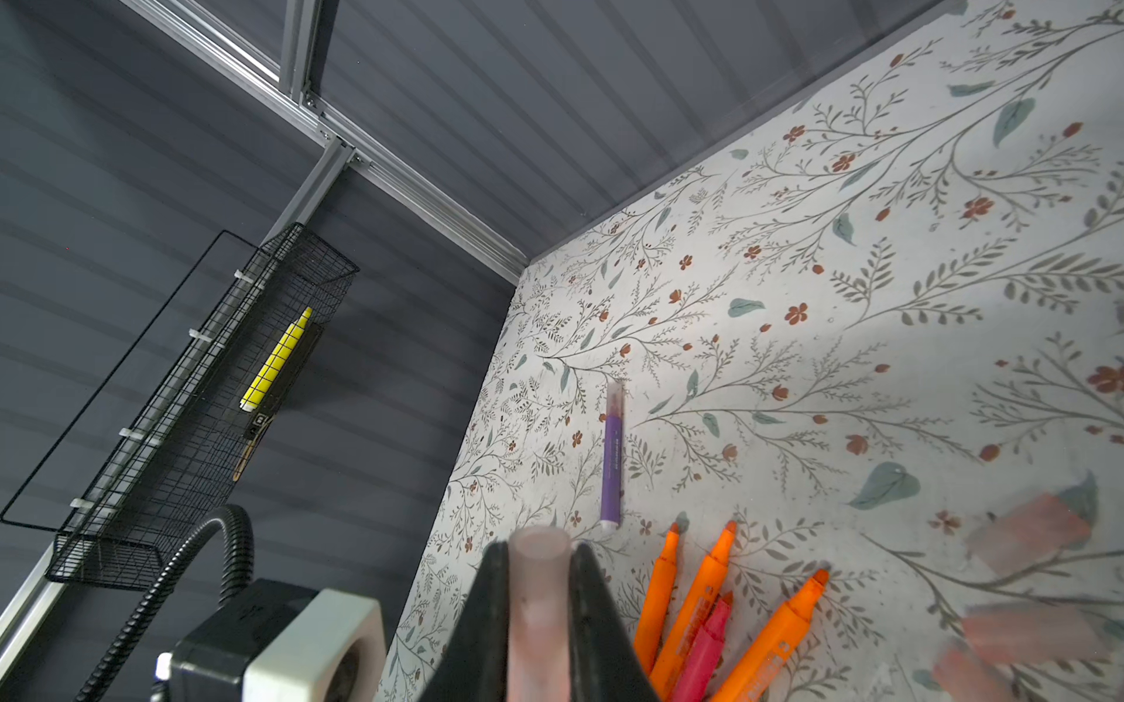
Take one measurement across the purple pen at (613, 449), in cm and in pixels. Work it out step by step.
Real span ≈ 13.3 cm
Edges: (609, 530), (617, 381)
Span in the image = √((617 - 609)² + (530 - 381)²) = 149 px
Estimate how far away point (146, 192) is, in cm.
51.0
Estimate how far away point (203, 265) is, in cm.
53.3
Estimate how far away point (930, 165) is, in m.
0.269
